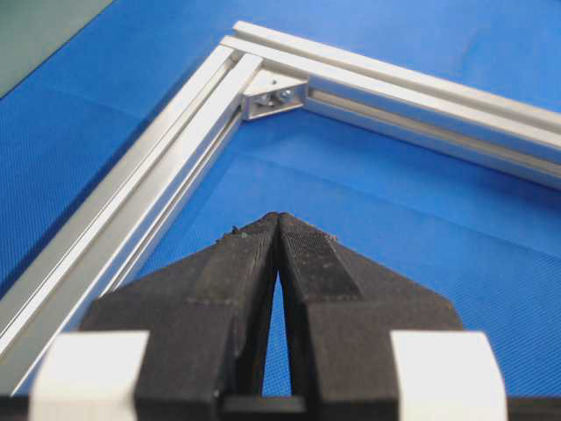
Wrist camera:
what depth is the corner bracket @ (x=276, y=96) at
about 309 mm
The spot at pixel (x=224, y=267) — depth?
about 96 mm
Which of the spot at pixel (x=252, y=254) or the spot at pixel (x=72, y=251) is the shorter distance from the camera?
the spot at pixel (x=252, y=254)
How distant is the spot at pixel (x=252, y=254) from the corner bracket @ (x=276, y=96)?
about 216 mm
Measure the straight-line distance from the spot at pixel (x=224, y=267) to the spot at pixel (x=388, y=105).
about 228 mm
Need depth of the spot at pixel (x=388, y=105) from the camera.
about 302 mm
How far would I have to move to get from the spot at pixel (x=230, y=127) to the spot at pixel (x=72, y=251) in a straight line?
about 113 mm
